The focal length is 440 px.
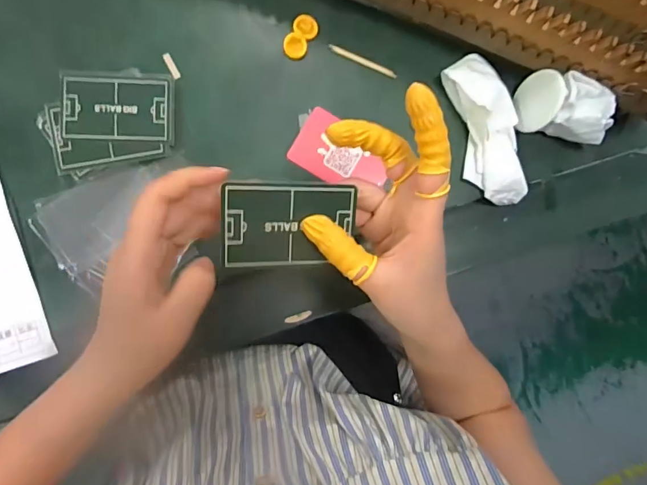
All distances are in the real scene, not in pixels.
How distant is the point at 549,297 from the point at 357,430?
112.0cm

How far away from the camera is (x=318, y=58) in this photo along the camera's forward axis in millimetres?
386

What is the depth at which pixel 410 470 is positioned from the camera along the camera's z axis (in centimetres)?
26.5

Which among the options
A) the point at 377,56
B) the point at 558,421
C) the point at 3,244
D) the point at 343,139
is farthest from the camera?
the point at 558,421

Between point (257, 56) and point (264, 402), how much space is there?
295mm

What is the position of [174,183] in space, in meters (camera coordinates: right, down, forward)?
(-0.084, -0.033, 0.247)

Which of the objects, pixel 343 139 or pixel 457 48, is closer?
pixel 343 139

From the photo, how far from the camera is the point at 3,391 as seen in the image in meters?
0.347

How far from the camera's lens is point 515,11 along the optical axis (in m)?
0.338

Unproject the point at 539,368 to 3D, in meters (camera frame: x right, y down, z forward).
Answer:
(0.611, 0.356, 1.223)

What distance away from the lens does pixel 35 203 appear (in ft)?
1.147

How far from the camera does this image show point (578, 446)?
117.1cm

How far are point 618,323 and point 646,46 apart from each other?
1.103 metres

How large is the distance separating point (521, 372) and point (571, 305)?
0.239m

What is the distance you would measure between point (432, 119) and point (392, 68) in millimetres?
182

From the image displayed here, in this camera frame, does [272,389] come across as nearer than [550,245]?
Yes

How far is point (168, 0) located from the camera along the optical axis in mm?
377

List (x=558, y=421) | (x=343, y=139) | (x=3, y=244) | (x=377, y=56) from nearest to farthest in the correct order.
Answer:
(x=343, y=139) < (x=3, y=244) < (x=377, y=56) < (x=558, y=421)

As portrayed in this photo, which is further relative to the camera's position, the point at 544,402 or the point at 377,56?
the point at 544,402

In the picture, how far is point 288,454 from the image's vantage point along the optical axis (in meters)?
0.317

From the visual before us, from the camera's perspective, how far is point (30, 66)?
35.8cm

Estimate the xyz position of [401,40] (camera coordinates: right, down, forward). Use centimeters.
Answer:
(7.0, -18.2, 39.6)

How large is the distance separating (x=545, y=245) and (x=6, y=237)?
120.6cm
